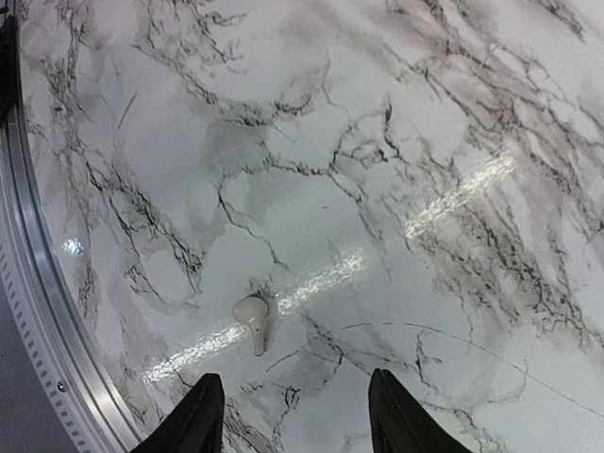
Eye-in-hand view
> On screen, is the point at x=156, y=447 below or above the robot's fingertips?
Below
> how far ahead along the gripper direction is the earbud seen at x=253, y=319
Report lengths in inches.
Approximately 2.5 in
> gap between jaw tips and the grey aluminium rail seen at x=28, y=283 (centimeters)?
Approximately 28.3 cm
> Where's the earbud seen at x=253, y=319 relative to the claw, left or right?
Left
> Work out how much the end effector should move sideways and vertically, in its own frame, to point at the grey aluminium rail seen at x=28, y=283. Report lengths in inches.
9.7 in to the left, 2.5 in down
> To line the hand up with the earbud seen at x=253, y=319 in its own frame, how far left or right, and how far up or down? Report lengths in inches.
0.9 in to the left, 1.1 in down
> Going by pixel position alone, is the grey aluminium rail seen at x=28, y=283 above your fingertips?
Yes
